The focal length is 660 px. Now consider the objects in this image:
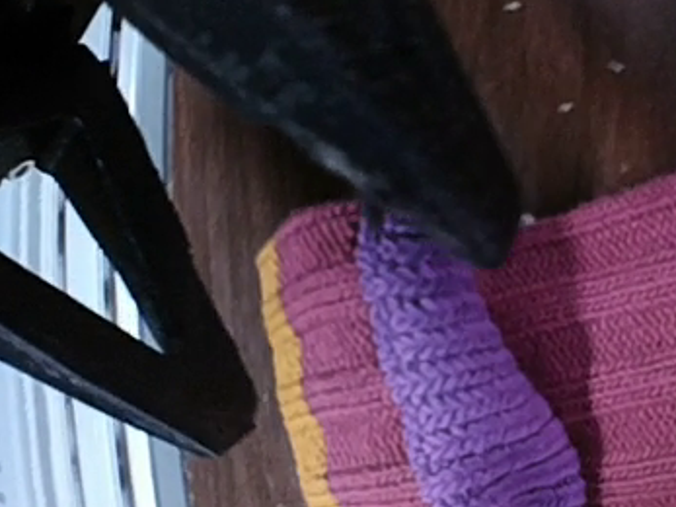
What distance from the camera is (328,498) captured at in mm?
84

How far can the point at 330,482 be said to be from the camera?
0.084m

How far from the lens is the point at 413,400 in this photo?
7.5cm

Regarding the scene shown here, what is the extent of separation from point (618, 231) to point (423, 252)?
1.03 inches

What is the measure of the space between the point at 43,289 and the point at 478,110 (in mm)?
61

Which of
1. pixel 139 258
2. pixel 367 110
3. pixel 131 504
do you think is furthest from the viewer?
pixel 131 504

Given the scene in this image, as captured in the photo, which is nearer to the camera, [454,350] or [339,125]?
[339,125]

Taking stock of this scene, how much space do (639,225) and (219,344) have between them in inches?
2.51

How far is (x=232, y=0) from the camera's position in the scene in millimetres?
47

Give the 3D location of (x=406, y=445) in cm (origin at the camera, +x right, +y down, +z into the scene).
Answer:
(0.8, 2.3, 7.5)

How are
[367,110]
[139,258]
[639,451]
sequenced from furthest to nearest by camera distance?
[139,258]
[639,451]
[367,110]

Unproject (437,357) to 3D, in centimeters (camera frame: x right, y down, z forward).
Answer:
(1.1, 1.2, 7.5)

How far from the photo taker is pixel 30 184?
0.686 ft

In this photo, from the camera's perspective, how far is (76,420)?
184 millimetres

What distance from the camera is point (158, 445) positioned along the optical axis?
0.526 feet

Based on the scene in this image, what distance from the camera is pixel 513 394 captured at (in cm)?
7.7

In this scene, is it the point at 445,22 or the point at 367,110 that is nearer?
the point at 367,110

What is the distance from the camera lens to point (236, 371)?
0.101 metres

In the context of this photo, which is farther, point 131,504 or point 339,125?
point 131,504

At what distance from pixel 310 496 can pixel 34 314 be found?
1.75 inches

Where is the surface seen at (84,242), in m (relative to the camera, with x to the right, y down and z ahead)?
(-0.074, -0.003, 0.184)

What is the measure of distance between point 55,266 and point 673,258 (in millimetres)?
178

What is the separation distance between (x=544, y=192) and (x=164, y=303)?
0.198ft
